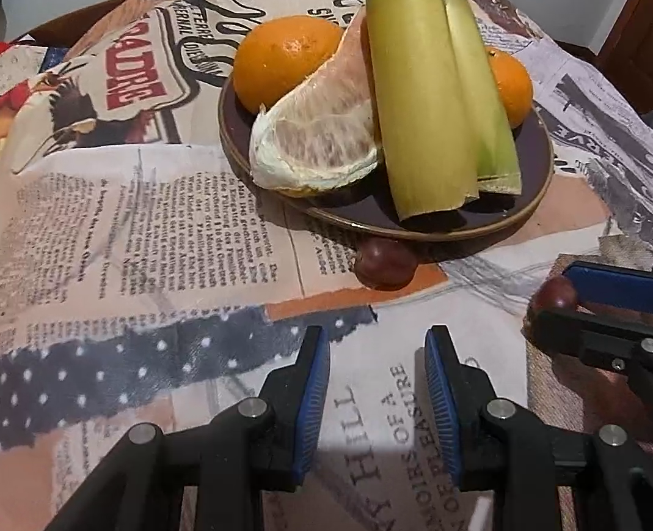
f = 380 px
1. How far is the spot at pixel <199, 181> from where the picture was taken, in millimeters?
166mm
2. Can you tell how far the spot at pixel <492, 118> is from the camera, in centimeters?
14.5cm
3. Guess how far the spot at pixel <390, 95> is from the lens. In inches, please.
5.2in
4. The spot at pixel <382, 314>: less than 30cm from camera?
Yep
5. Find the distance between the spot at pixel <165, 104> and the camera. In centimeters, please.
18.7cm
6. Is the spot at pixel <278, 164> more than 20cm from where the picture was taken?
Nope
